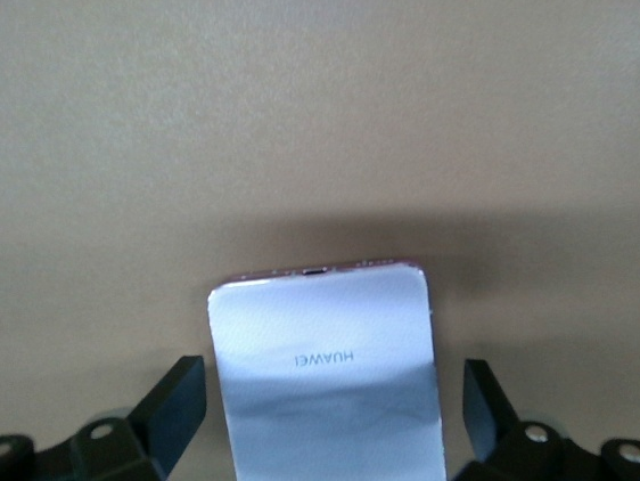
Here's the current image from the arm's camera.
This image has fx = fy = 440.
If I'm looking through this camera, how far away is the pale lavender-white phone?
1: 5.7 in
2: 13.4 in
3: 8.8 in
1
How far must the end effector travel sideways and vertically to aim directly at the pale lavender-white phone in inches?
0.1 in to the left; 0.6 in up
